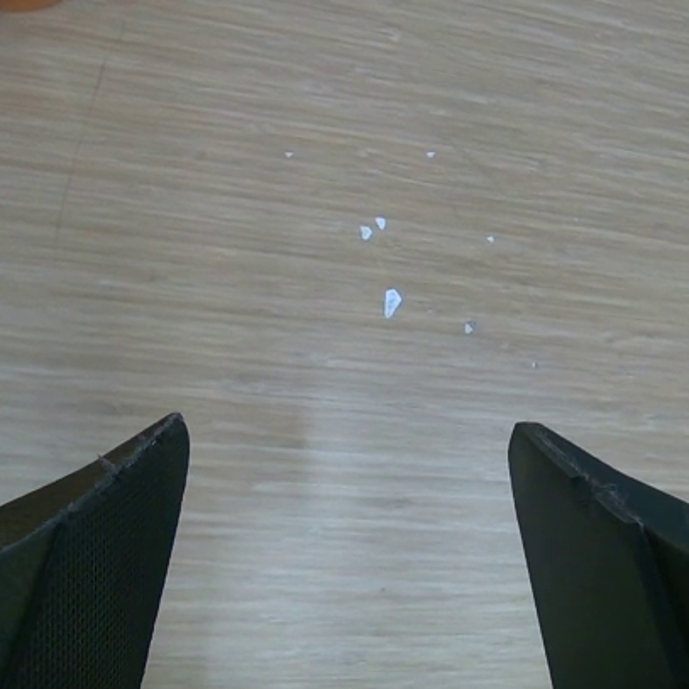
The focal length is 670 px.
The forward distance from the fingertips along the tool axis to the small white scrap @ (391, 302) is 0.175m.
Taken left-right from the claw, the small white scrap @ (391, 302) is located 0.018m to the right.
